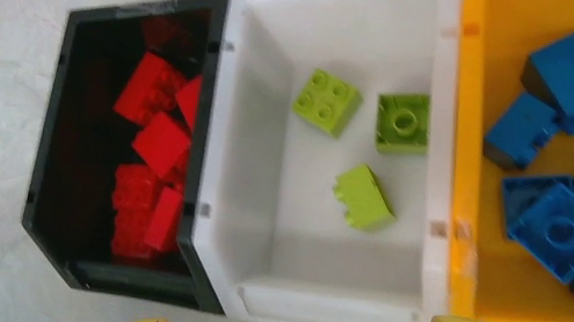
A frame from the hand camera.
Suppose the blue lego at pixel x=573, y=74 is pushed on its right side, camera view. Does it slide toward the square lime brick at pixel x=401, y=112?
Yes

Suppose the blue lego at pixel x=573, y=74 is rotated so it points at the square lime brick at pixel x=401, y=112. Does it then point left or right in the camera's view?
Left

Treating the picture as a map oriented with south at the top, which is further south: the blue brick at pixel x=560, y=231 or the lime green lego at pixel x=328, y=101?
The lime green lego

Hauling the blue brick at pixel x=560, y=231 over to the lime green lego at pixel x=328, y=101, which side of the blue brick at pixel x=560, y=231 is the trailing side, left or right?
Right

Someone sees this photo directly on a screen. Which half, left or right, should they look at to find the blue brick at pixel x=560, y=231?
Right

